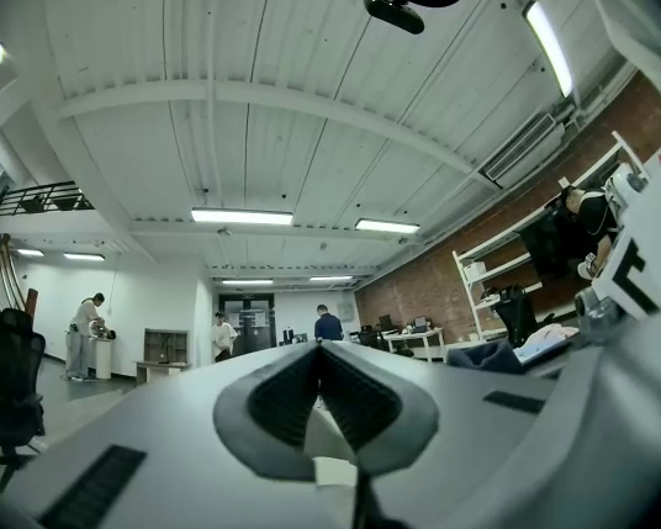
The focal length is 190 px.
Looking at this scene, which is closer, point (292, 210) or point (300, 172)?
point (300, 172)

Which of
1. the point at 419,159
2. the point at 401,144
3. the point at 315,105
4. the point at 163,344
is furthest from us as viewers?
the point at 163,344

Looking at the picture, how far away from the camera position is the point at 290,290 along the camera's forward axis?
5395 millimetres

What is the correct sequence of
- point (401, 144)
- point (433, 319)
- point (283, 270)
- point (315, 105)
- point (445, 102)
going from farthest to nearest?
point (283, 270), point (433, 319), point (401, 144), point (445, 102), point (315, 105)

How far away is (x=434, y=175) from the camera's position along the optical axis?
2313 millimetres

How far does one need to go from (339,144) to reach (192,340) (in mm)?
3798

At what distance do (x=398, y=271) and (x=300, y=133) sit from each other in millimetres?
4175

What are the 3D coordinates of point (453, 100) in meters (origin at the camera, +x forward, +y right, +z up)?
(1.272, 1.278, 1.595)

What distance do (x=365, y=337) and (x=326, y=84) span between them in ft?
15.175

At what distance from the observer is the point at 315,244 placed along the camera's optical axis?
12.244 ft

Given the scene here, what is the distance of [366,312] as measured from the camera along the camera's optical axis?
603.0 cm

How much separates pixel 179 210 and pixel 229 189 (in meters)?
0.905

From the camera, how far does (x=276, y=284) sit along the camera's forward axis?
4.903 meters

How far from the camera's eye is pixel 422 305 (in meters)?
4.123

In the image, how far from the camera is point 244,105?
1123 mm

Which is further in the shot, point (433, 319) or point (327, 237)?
point (433, 319)

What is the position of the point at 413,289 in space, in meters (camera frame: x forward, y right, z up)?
(4.366, 2.031, -0.618)

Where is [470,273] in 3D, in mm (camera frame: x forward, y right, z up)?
(2537, 2164, -165)

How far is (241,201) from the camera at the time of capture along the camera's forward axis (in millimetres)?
2191

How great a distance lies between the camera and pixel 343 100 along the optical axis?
125.8cm

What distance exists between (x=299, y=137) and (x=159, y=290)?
3.660 m

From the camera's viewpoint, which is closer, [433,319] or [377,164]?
[377,164]

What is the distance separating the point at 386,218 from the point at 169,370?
445.8 centimetres
